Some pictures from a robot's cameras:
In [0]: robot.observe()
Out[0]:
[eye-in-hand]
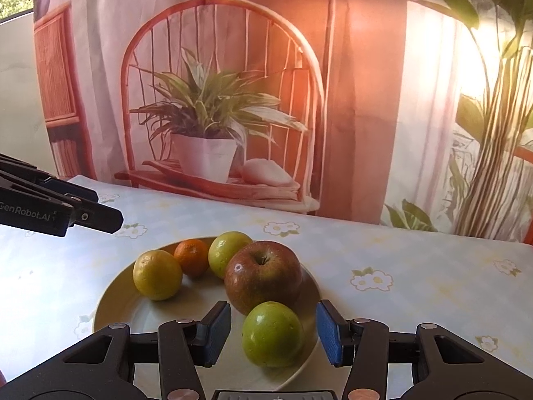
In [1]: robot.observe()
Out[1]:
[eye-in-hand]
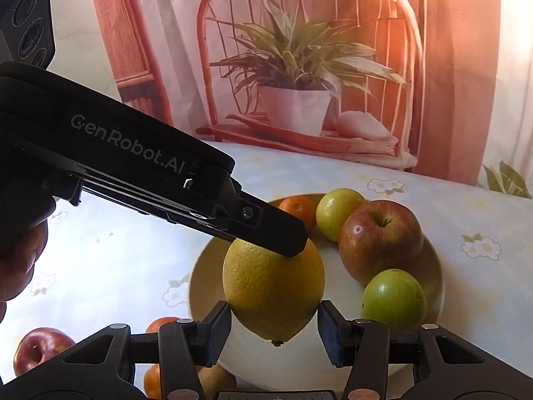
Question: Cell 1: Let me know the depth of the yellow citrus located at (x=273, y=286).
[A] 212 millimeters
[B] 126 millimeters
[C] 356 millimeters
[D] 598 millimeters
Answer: B

